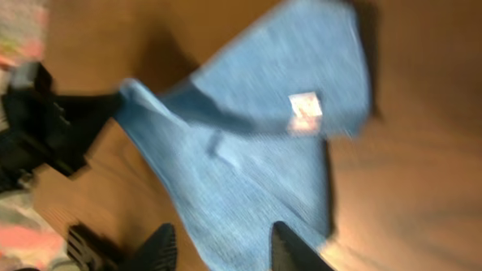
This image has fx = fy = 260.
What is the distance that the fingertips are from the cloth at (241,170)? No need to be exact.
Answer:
0.17 metres
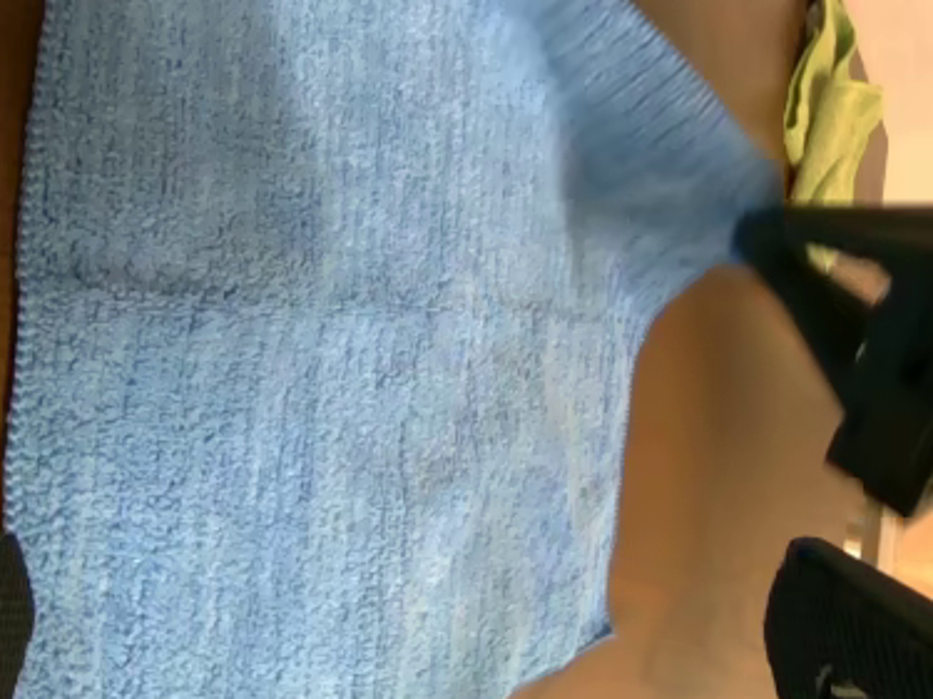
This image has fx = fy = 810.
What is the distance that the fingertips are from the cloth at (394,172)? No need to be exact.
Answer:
0.17 metres
